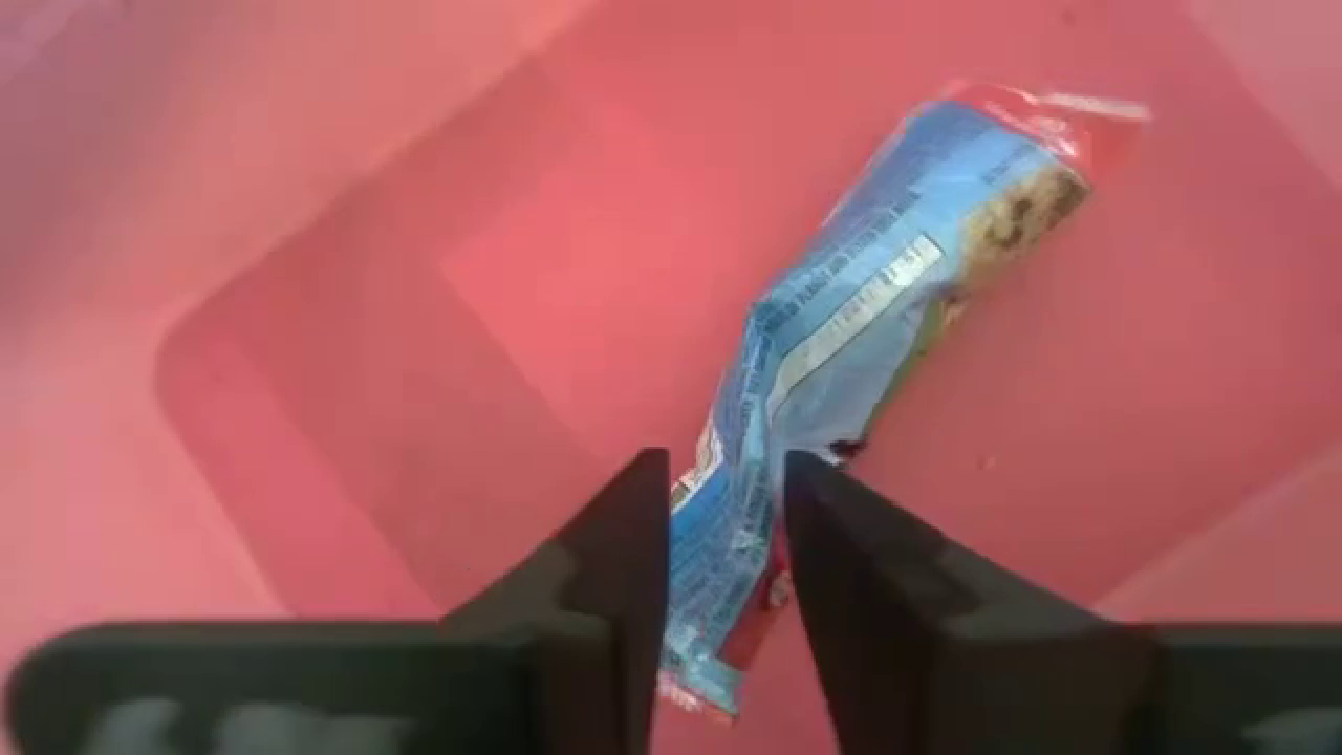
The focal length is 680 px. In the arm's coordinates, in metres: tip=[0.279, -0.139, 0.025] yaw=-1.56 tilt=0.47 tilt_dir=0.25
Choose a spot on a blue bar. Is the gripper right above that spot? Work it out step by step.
Blue bar: at (839, 357)
Spot straight below the gripper: (734, 491)
Offset right in the image ~ 0.018 m
Offset up in the image ~ 0.023 m
Image right, in the arm's axes = (cos(yaw), sin(yaw)) = (cos(-1.56), sin(-1.56)) = (0.011, -1.000)
Image up, in the arm's axes = (-sin(yaw), cos(yaw)) = (1.000, 0.011)
Move = offset right * image right + offset up * image up = 0.018 * (0.011, -1.000) + 0.023 * (1.000, 0.011) = (0.023, -0.018) m
New position = tip + move = (0.279, -0.139) + (0.023, -0.018) = (0.302, -0.157) m
Length of the move = sqrt(0.023**2 + (-0.018)**2) = 0.029 m
Lined up (within 0.02 m)? 0.029 >= 0.02, so no
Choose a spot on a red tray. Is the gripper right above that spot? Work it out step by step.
Red tray: at (317, 252)
Spot straight below the gripper: (734, 491)
Offset right in the image ~ -0.100 m
Offset up in the image ~ 0.054 m
Image right, in the arm's axes = (cos(yaw), sin(yaw)) = (cos(-1.56), sin(-1.56)) = (0.011, -1.000)
Image up, in the arm's axes = (-sin(yaw), cos(yaw)) = (1.000, 0.011)
Move = offset right * image right + offset up * image up = -0.100 * (0.011, -1.000) + 0.054 * (1.000, 0.011) = (0.053, 0.101) m
New position = tip + move = (0.279, -0.139) + (0.053, 0.101) = (0.332, -0.038) m
Length of the move = sqrt(0.053**2 + 0.101**2) = 0.114 m
Lined up (within 0.02 m)? 0.114 >= 0.02, so no
